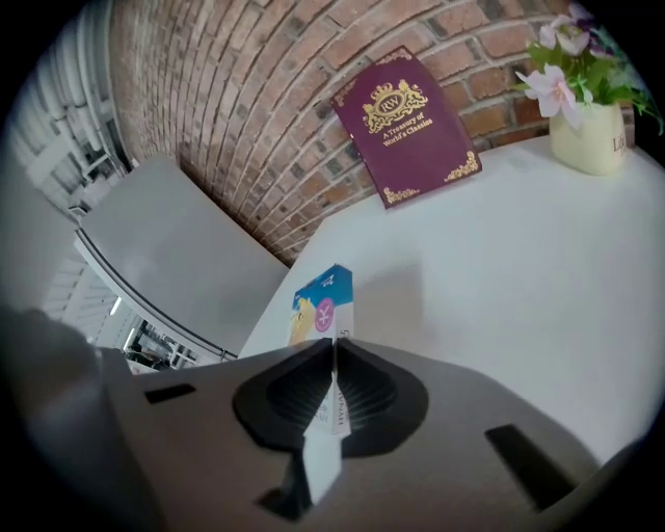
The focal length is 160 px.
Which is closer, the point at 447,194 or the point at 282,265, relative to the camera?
the point at 447,194

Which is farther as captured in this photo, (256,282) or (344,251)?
(256,282)

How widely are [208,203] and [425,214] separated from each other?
2.626 ft

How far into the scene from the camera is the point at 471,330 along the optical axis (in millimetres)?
96

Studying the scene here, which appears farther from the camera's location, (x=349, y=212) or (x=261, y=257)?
(x=261, y=257)

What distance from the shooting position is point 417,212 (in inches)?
8.85

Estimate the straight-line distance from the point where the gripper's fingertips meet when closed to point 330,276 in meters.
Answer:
0.056

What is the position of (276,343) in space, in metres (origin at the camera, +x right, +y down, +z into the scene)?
(-0.103, 0.151, 0.253)

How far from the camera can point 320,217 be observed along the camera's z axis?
52.6 centimetres

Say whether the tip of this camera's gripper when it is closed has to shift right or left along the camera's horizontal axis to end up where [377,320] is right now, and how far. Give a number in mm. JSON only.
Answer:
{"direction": "right", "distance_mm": 55}

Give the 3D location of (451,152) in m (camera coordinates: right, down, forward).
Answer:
(0.159, -0.146, 0.157)

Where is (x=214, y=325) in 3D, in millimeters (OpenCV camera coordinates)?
(-485, 267, 516)

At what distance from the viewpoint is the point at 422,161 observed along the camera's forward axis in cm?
18.5

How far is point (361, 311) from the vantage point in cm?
18.7

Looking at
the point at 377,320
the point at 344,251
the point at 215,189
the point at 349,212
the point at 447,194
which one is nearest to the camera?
the point at 377,320

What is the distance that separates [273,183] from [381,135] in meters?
0.397

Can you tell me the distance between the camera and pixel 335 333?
0.122 metres

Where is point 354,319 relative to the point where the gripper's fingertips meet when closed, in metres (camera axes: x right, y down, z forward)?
(0.032, 0.020, 0.078)

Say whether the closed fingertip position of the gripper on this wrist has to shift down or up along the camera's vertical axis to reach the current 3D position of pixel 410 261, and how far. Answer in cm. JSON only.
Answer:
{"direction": "up", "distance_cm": 5.1}

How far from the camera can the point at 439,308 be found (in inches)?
4.99

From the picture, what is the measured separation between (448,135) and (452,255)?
0.164 m

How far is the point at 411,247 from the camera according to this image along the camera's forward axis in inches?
7.58

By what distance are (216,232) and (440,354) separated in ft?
2.586

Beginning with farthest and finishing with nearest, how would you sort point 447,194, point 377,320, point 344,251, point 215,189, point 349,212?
1. point 215,189
2. point 349,212
3. point 344,251
4. point 447,194
5. point 377,320

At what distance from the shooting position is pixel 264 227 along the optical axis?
2.348 feet

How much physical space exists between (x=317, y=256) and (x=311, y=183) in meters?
0.223

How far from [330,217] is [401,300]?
1.253ft
